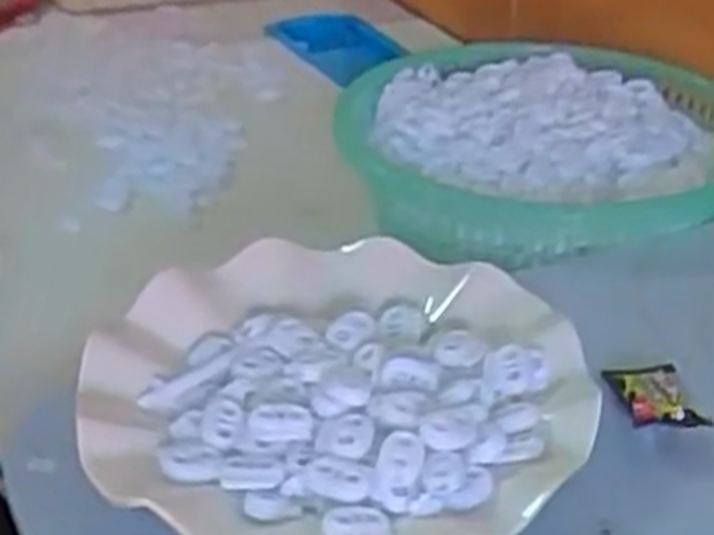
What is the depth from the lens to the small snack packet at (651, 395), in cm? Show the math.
Edge pixels: (601, 371), (713, 424)
Real size across the line of sight ≈ 4.9 cm
Size in pixels = √((713 - 601)² + (424 - 371)²) = 124 px
Focal length ≈ 1180 px
Distance from the camera = focal length × real size / size in pixels = 1180 × 4.9 / 124 = 46.6 cm
